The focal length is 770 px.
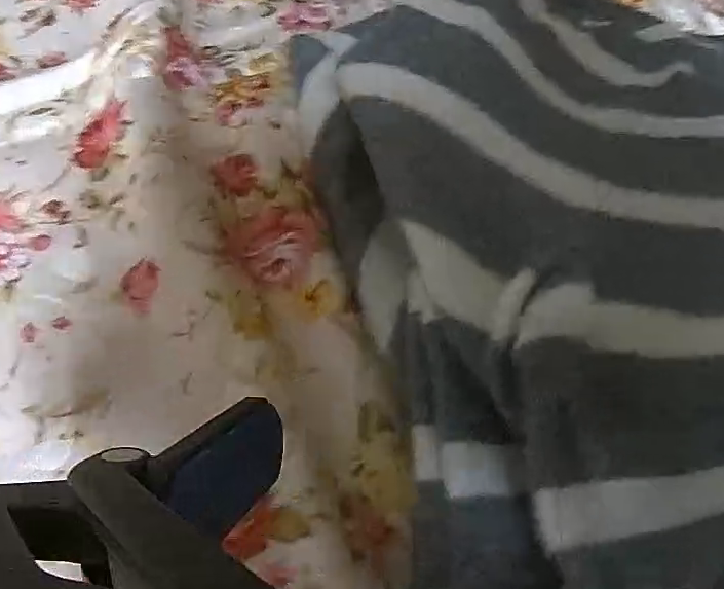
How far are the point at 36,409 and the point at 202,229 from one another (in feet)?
0.207

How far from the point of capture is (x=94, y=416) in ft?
0.581

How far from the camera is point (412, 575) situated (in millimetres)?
167

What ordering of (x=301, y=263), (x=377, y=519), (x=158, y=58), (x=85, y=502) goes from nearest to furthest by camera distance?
(x=85, y=502), (x=377, y=519), (x=301, y=263), (x=158, y=58)

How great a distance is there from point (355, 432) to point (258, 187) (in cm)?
7.7

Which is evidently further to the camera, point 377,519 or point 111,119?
point 111,119

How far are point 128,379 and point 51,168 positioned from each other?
7.4 cm

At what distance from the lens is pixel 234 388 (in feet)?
0.596

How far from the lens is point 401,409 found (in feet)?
0.613

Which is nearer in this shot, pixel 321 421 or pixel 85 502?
pixel 85 502

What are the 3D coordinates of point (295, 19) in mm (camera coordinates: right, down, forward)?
(-29, -106, 284)

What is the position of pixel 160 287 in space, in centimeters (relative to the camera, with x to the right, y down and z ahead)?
(-5.2, -0.1, 19.2)

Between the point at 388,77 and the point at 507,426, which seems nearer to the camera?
the point at 507,426

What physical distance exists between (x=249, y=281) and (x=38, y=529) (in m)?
0.111

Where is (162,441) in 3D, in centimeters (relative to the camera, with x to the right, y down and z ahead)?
(-4.8, 3.5, 17.6)

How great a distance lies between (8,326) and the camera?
18.5cm

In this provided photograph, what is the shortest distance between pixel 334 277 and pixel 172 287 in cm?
4.3

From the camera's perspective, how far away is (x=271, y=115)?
232 millimetres

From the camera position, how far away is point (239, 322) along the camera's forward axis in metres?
0.186

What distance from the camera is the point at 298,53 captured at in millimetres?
235

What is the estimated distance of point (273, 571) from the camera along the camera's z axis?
16.6cm

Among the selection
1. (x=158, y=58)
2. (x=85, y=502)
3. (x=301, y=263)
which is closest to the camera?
(x=85, y=502)

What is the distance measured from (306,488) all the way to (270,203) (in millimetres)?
81
